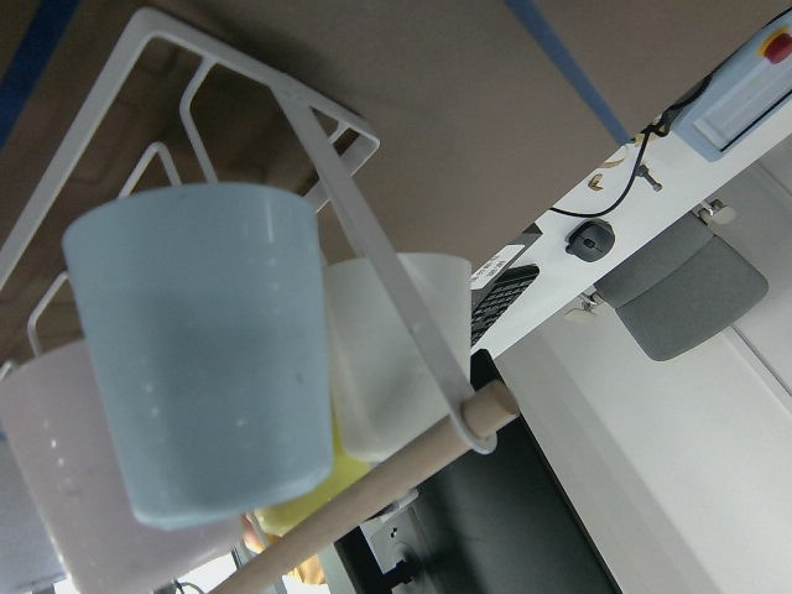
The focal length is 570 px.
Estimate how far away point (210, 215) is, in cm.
15.4
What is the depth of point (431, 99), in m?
0.31
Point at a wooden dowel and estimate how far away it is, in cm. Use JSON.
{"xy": [490, 408], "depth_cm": 17.7}
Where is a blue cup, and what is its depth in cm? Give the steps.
Position in the image: (196, 279)
Opposite edges: (176, 187), (261, 506)
Apparent size = sqrt((261 - 176)**2 + (506 - 187)**2) = 330 px
True size ~ 8.9 cm
Distance = focal length * true size / apparent size = 570 * 8.9 / 330 = 15.4 cm
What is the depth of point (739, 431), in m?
2.05
